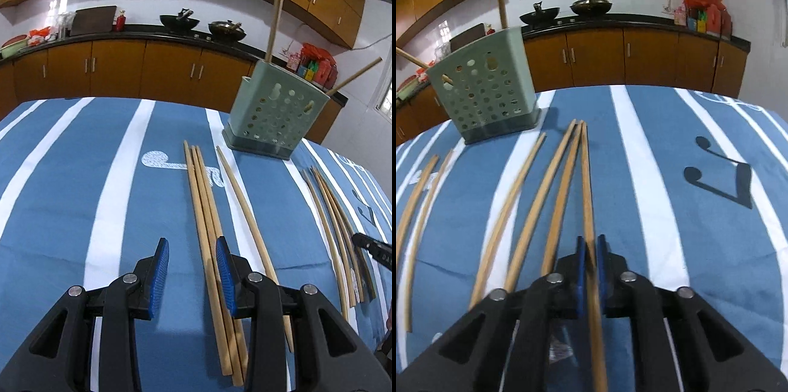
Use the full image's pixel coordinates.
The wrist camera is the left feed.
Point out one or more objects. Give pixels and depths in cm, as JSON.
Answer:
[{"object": "green perforated utensil holder", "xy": [275, 121], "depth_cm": 24.3}, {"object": "single chopstick", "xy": [241, 205], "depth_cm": 20.0}]

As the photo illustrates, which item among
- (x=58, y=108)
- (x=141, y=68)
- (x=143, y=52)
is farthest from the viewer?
(x=141, y=68)

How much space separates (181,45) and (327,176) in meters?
1.185

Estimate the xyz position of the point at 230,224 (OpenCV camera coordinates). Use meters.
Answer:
(0.034, 0.028, 0.181)

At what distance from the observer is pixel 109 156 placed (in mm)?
204

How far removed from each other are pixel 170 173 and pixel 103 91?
130.3 cm

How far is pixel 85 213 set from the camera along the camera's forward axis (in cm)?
14.8

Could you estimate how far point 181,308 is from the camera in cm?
11.8

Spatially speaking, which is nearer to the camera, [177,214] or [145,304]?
[145,304]

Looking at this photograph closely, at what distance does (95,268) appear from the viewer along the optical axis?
0.391ft

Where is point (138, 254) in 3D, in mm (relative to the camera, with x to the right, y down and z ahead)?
(-45, 46, 138)

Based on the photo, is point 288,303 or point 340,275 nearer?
point 288,303

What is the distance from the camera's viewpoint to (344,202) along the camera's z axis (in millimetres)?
282

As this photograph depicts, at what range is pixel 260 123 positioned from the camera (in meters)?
0.247

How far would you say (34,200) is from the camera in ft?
0.445

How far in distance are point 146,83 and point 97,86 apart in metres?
0.363

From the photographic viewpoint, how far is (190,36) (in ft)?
3.326

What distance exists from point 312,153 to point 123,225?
43.7 cm
